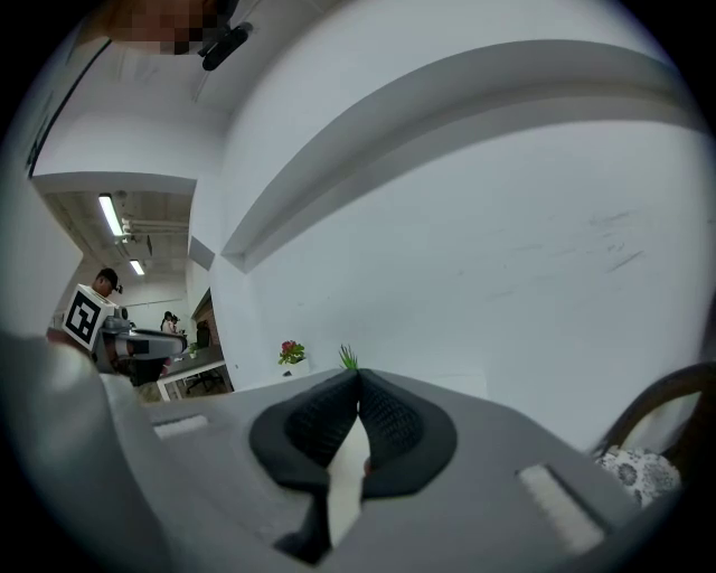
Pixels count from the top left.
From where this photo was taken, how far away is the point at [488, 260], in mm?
336 mm.

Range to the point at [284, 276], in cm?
Its depth is about 77.3 cm.

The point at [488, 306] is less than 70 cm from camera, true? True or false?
True.

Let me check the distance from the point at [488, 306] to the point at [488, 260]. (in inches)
About 4.3 in apart.

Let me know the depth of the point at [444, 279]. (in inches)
The camera is 15.6 in from the point at [444, 279].

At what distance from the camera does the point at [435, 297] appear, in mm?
Close to 412 mm.

